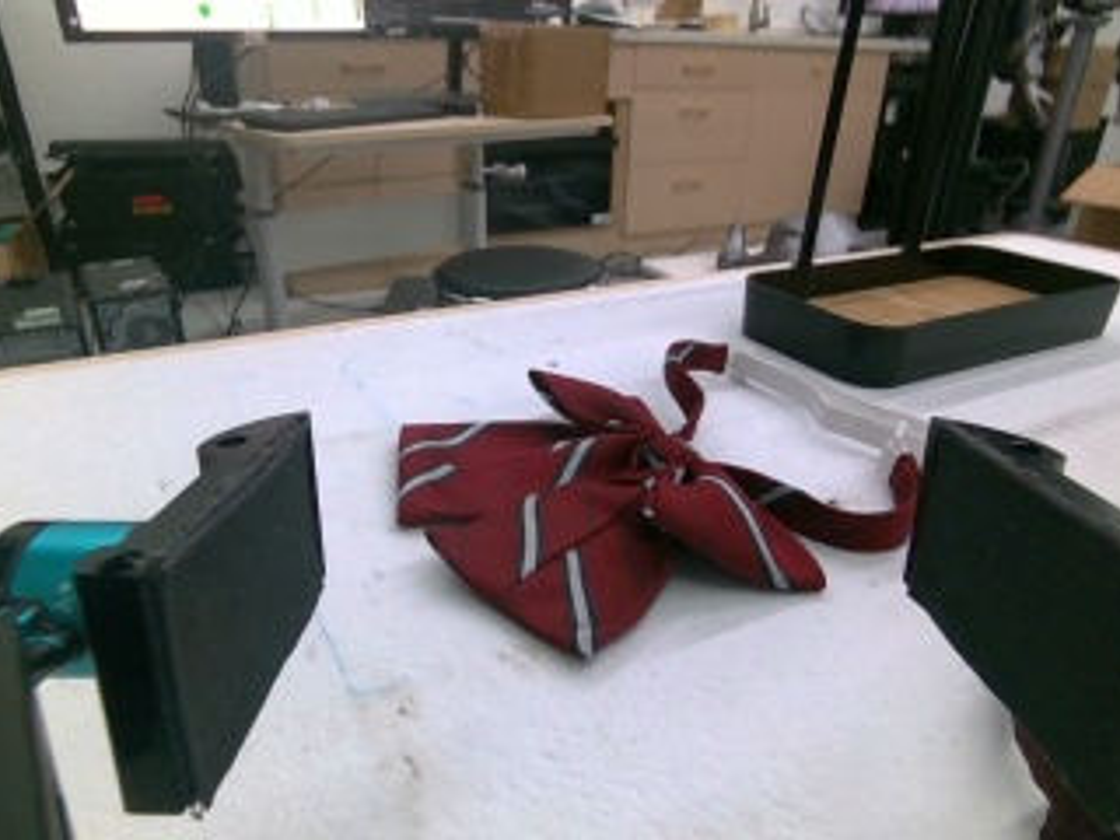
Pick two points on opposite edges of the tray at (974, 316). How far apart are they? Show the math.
Actual span ≈ 19.9 cm
Opposite edges: (759, 339), (1119, 287)
Span in the image = √((1119 - 759)² + (339 - 287)²) = 364 px
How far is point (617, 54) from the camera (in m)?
2.647
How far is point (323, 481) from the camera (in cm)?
27.0
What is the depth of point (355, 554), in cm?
23.0
